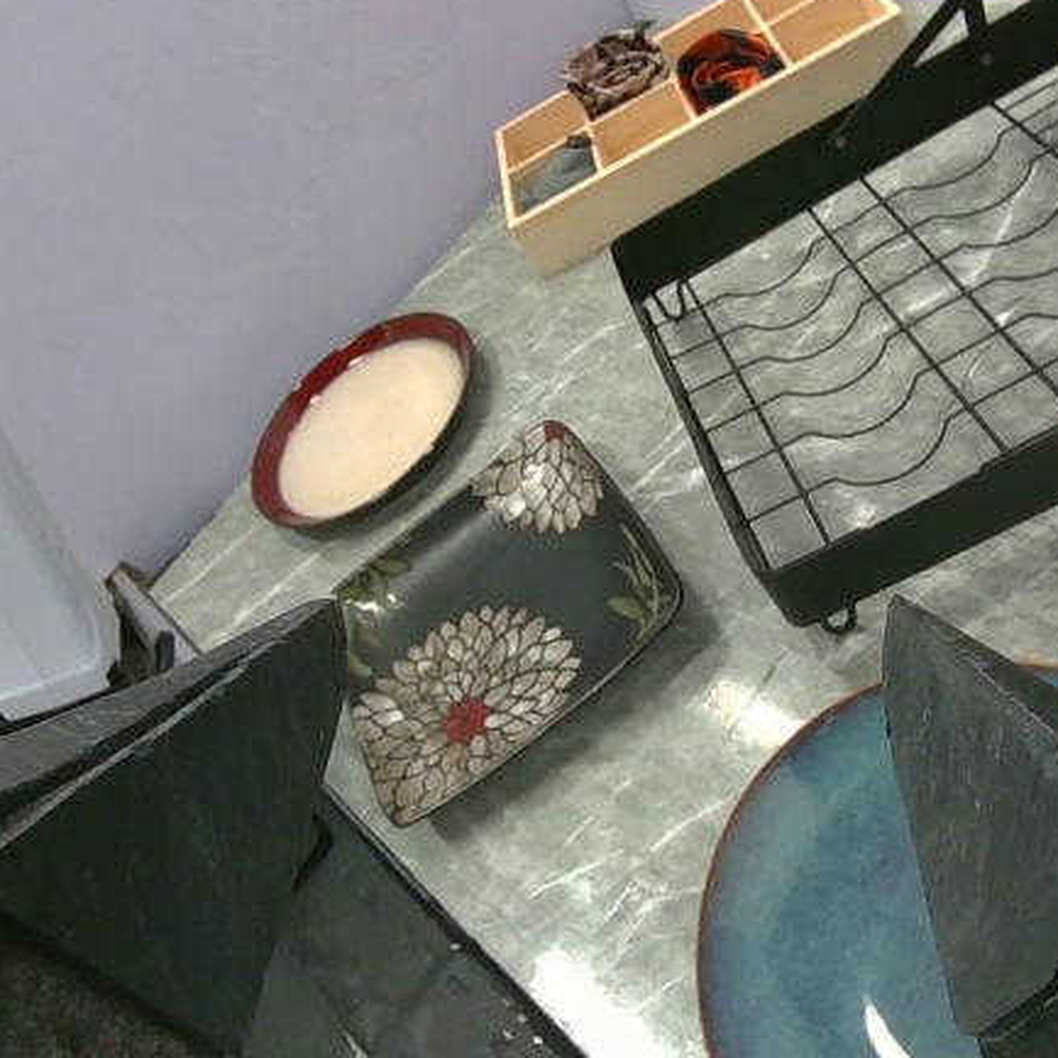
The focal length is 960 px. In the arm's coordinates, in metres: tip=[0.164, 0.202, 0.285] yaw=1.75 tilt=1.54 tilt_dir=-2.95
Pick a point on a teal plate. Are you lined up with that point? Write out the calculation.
Teal plate: pixel (822, 976)
Where the gripper would land if lowered straight down: (985, 987)
Offset right in the picture ≈ -0.057 m
Offset up in the picture ≈ 0.006 m
Picture right, in the arm's axes = (cos(yaw), sin(yaw)) = (cos(1.75), sin(1.75)) = (-0.178, 0.984)
Picture up, in the arm's axes = (-sin(yaw), cos(yaw)) = (-0.984, -0.178)
Move = offset right × picture right + offset up × picture up = -0.057 × (-0.178, 0.984) + 0.006 × (-0.984, -0.178) = (0.004, -0.057) m
New position = tip + move = (0.164, 0.202) + (0.004, -0.057) = (0.168, 0.145) m
Length of the move = √(0.004² + (-0.057)²) = 0.057 m
Lined up (within 0.02 m)? 0.057 ≥ 0.02, so no
